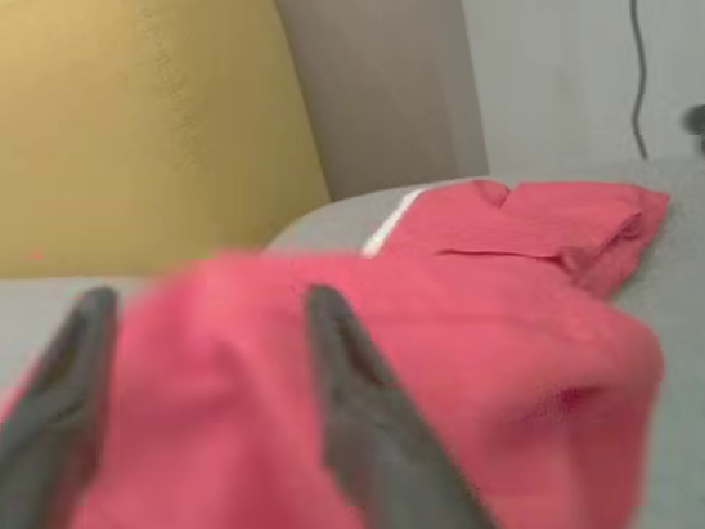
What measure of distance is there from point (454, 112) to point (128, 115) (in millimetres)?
458

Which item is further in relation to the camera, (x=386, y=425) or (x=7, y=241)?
(x=7, y=241)

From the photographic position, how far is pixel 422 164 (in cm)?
90.2

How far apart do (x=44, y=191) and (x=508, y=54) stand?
0.711 meters

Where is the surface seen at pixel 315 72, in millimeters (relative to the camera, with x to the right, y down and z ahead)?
(-50, -259, 855)

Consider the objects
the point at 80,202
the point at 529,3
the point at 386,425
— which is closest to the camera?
the point at 386,425

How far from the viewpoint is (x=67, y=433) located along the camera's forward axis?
0.072m

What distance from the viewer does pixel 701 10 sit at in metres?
0.928

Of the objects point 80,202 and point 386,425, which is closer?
point 386,425

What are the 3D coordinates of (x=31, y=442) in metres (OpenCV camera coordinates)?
(-0.037, 0.021, 0.068)

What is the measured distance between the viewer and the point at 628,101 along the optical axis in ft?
3.329

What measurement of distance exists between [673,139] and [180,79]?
0.756 metres

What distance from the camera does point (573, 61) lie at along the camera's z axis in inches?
39.30

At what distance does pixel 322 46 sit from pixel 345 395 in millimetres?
811

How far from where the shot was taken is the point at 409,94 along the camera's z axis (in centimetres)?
85.0

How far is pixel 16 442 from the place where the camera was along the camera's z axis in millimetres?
67

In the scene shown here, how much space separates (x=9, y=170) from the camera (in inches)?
27.32
